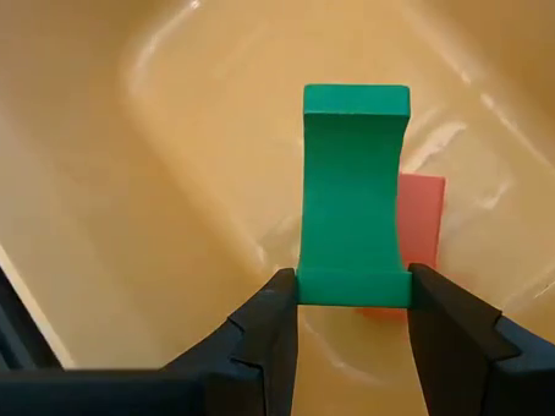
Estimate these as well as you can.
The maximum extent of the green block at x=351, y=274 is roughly 2 in.
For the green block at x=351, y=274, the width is 1 in.
